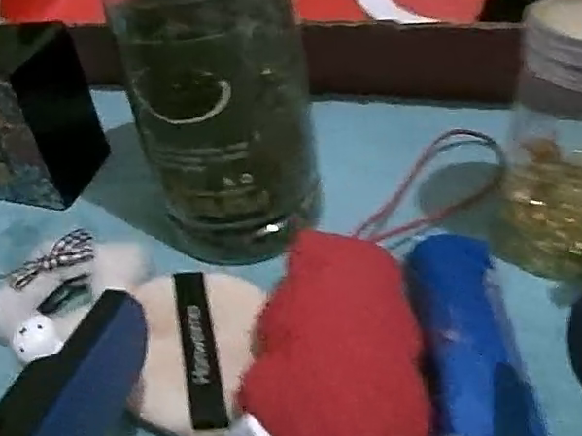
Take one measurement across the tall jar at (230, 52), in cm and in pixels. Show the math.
Physical span: about 5.3 cm
Edges: (122, 69), (302, 41)
Span in pixels = sqrt((302 - 122)^2 + (69 - 41)^2) = 182 px
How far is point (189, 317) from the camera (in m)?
0.16
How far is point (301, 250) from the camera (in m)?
0.16
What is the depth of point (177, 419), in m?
0.13
